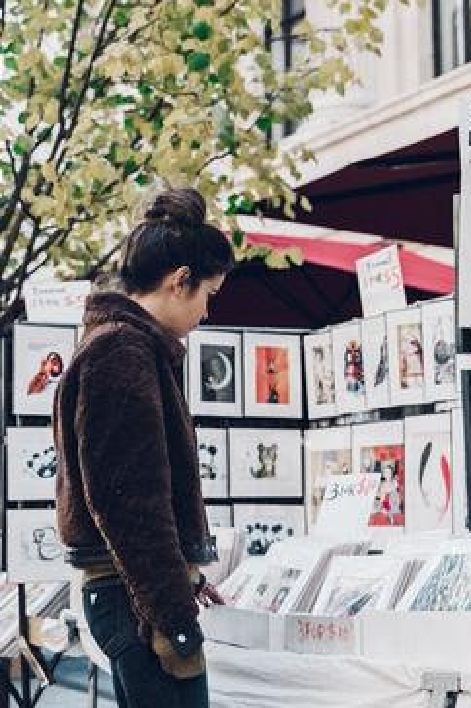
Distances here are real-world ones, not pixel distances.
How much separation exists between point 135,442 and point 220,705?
1.12 meters

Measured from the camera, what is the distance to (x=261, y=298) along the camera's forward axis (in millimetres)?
9097

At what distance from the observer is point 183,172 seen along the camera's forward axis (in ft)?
25.4

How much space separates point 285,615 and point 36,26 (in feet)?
14.5

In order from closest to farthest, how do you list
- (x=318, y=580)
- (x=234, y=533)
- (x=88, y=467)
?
(x=88, y=467) < (x=318, y=580) < (x=234, y=533)

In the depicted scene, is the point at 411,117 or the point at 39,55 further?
the point at 411,117

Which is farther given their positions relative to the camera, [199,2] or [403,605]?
[199,2]

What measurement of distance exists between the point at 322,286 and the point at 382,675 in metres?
5.37

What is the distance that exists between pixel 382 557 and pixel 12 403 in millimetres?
2175

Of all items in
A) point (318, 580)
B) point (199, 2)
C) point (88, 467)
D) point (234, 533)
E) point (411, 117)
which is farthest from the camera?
point (411, 117)

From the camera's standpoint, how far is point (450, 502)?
18.5 feet

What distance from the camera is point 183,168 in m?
7.74

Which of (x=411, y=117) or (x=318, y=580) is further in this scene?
(x=411, y=117)

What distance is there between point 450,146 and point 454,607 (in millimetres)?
2628

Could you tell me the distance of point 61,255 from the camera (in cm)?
864

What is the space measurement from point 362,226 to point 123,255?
140 inches

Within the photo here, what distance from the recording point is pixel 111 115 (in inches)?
330

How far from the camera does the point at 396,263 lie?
6.03 meters

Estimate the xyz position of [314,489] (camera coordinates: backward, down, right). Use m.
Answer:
(-6.58, 0.61, 0.36)

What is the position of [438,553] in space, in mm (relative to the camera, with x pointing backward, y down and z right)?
(-3990, 547, 557)

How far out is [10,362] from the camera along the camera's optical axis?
5.92m

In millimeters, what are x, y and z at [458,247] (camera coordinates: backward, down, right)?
(-3287, -236, 497)

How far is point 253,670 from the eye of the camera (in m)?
4.13
